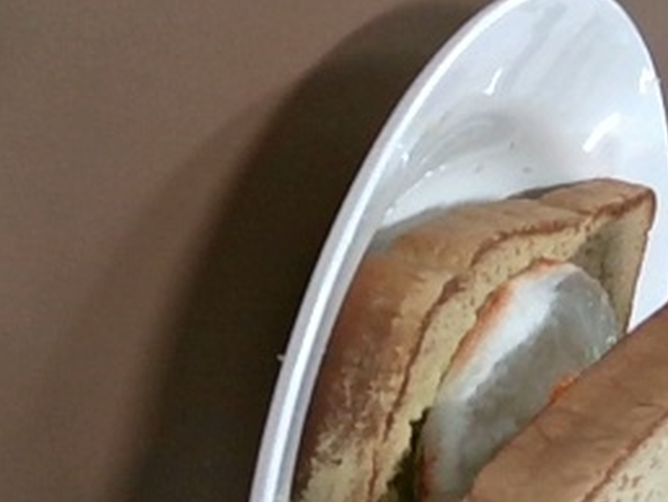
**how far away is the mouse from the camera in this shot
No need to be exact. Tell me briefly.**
I can't spot any mouse.

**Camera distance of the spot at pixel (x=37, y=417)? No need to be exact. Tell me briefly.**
It's 158 mm away.

